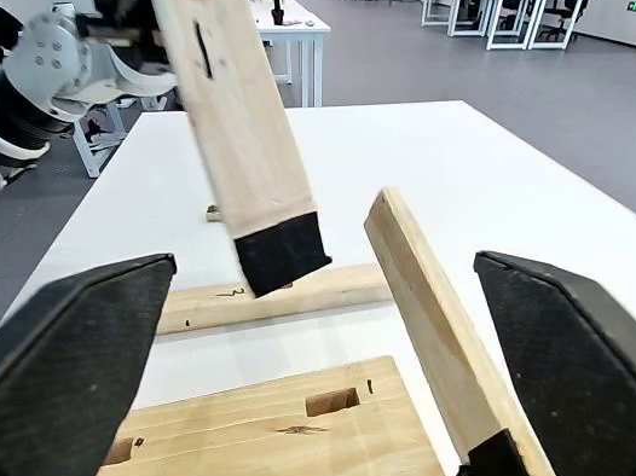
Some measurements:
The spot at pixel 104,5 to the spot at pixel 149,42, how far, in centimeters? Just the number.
2.8
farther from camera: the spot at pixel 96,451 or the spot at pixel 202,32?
spot at pixel 202,32
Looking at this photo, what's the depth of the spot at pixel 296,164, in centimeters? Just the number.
14.9
